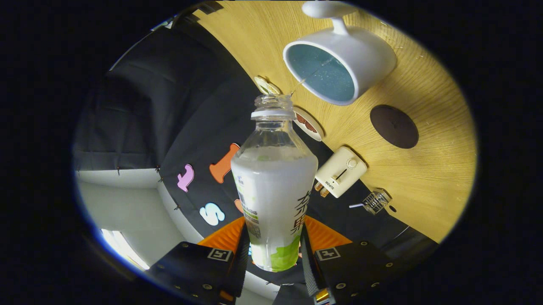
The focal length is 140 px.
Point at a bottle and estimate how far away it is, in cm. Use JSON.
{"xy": [273, 199], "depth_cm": 7.9}
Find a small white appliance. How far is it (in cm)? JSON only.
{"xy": [340, 171], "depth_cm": 36.8}
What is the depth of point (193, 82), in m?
0.869
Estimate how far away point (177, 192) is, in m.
1.037
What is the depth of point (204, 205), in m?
0.899
